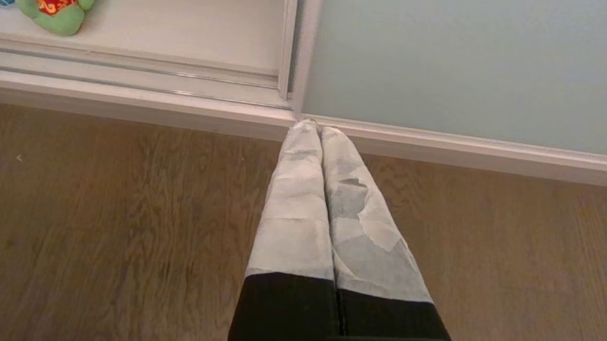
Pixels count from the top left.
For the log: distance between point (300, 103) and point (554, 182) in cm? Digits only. 55.9
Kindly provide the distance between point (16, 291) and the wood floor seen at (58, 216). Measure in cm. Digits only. 13.5
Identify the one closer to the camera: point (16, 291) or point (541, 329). point (16, 291)
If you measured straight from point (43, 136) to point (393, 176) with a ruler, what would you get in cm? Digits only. 69.1
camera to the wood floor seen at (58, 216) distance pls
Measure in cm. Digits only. 71.1
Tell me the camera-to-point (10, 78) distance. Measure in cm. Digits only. 73.3
